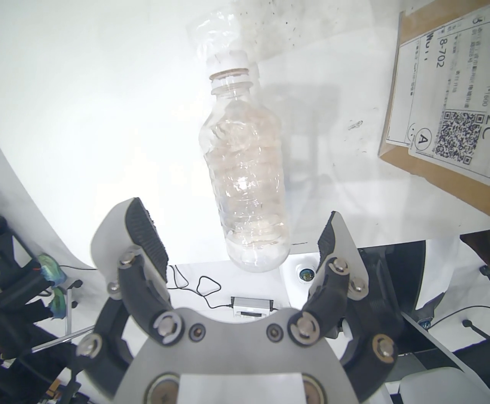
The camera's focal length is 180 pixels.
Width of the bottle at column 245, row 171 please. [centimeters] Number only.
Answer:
6.1
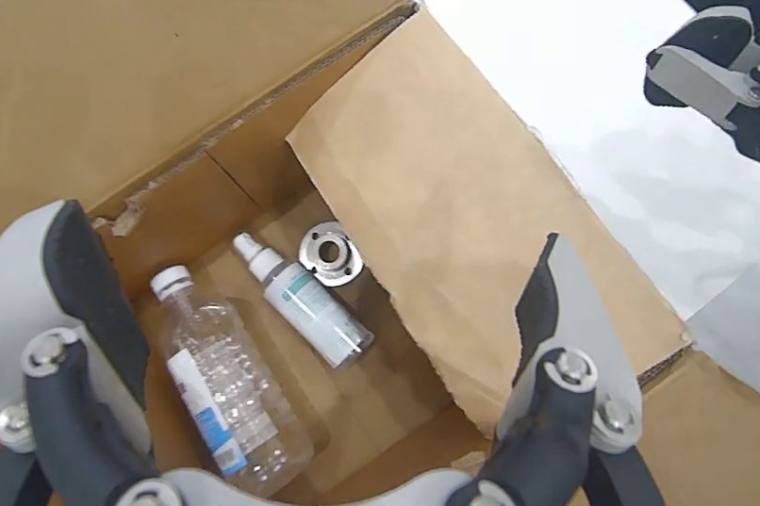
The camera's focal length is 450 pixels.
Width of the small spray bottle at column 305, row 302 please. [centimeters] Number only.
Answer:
4.0
